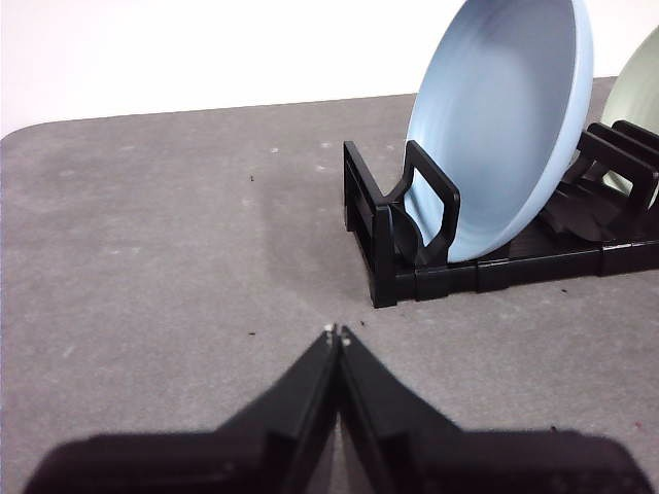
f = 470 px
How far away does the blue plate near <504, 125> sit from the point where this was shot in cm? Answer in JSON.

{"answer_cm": 32.5}

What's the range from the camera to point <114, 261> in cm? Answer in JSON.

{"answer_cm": 37.5}

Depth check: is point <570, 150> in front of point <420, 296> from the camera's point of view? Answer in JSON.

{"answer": true}

